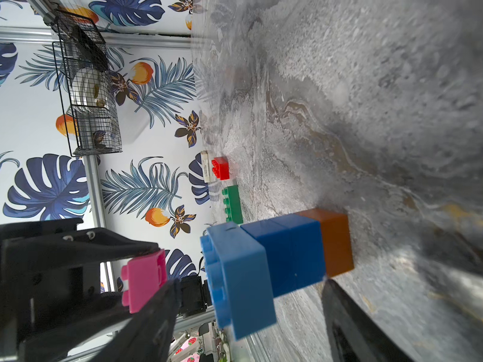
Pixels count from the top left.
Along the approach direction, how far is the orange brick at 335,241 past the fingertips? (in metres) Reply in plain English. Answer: Along the tool axis, the orange brick at 335,241 sits beyond the tool tip by 0.028 metres.
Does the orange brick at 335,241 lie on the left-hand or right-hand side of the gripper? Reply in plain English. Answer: The lateral correction needed for the orange brick at 335,241 is to the right.
